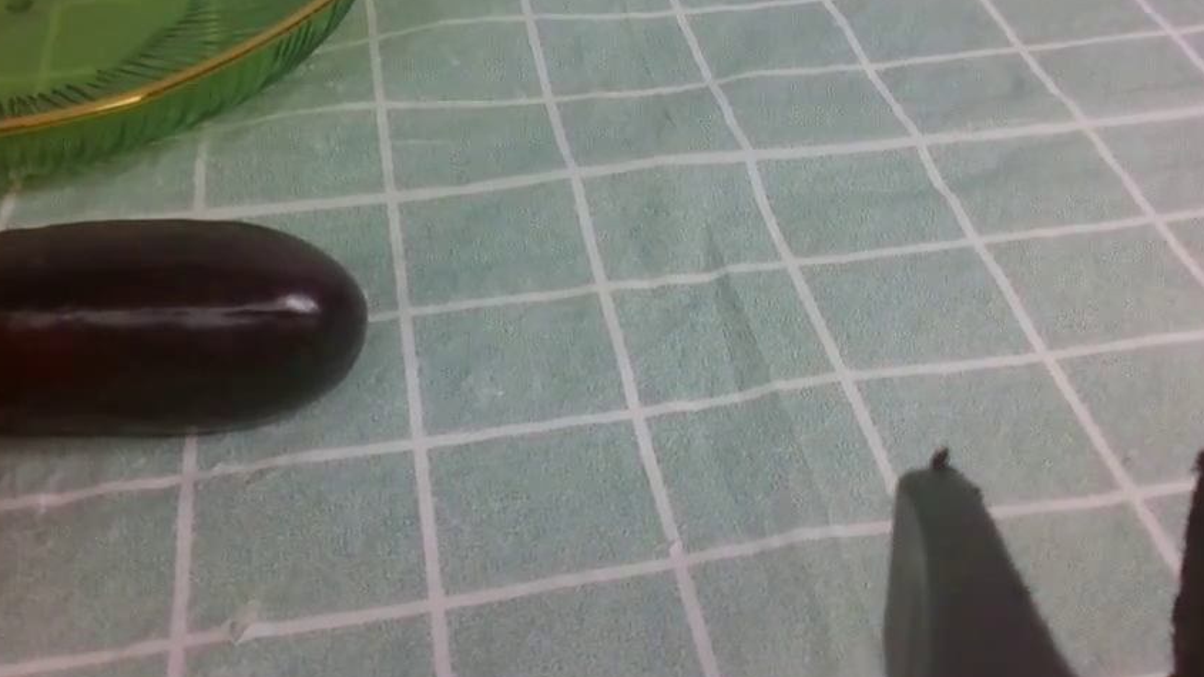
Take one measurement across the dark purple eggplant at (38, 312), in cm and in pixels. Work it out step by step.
Physical size: about 4.4 cm
Edge pixels: (37, 228), (40, 436)
Apparent size = sqrt((40 - 37)^2 + (436 - 228)^2) = 208 px
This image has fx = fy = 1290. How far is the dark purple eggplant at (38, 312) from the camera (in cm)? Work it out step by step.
Depth = focal length * physical size / apparent size = 1290 * 4.4 / 208 = 27.3 cm
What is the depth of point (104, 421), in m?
0.269
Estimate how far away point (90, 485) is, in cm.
27.2
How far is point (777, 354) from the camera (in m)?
0.300
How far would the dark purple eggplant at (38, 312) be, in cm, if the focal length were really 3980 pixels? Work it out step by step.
Depth = focal length * physical size / apparent size = 3980 * 4.4 / 208 = 84.2 cm
